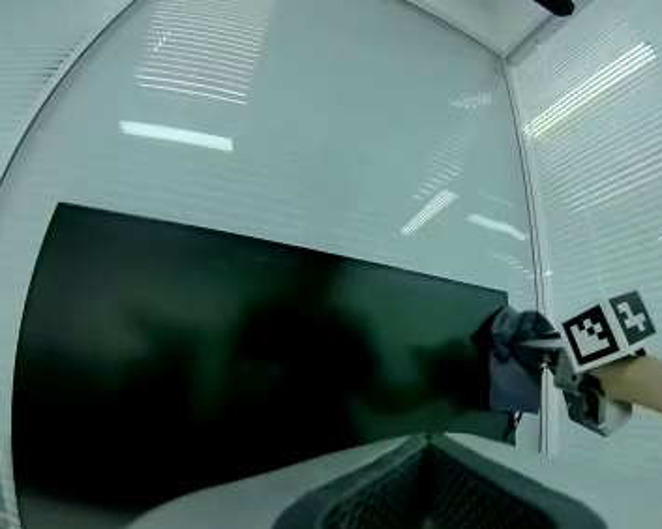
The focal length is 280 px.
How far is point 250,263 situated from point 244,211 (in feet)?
0.81

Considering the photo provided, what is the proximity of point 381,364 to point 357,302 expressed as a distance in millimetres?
78

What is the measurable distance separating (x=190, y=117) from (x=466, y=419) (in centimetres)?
73.0

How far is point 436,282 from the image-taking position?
37.0 centimetres

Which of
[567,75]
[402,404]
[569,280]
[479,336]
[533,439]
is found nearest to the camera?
[402,404]

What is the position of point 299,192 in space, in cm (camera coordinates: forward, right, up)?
(56.7, -6.4, 14.0)

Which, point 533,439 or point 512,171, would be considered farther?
point 512,171

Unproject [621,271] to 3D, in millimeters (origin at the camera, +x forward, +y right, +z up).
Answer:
(418, 639, 4)

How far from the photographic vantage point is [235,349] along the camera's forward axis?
0.28 meters

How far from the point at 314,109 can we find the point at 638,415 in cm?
98.7

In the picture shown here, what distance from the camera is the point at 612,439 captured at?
0.34 metres

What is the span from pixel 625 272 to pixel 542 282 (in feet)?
0.77

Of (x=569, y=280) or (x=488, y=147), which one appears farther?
(x=488, y=147)

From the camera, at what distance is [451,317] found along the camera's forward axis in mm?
355

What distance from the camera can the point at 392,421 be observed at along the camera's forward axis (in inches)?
11.52

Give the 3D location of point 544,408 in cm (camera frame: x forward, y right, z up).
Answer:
(51.7, 52.1, -36.5)

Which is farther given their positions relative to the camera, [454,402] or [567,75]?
[567,75]

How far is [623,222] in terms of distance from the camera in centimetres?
43.0

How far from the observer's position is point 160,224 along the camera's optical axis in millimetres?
307

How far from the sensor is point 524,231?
0.69 metres

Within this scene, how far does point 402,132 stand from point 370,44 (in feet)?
1.14

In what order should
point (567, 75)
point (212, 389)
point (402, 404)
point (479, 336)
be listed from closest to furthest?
point (212, 389) → point (402, 404) → point (479, 336) → point (567, 75)

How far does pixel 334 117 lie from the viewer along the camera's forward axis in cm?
64.0
